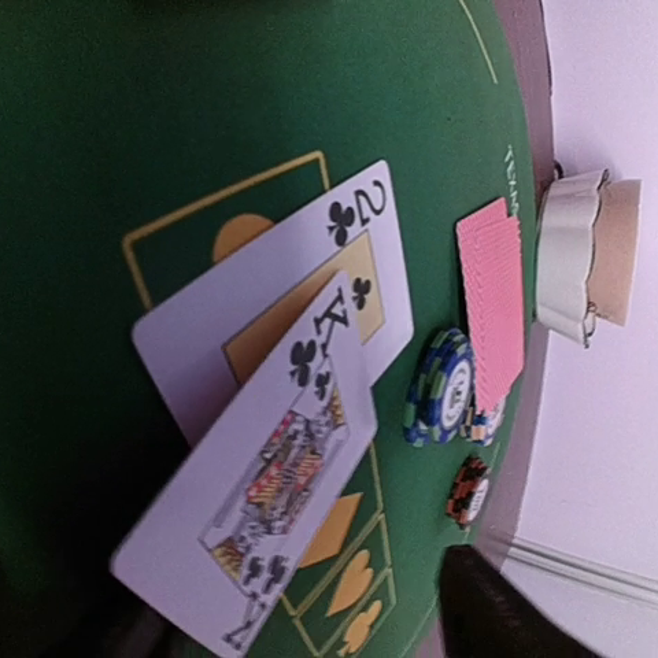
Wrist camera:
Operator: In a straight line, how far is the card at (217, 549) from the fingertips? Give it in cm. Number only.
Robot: 2.2
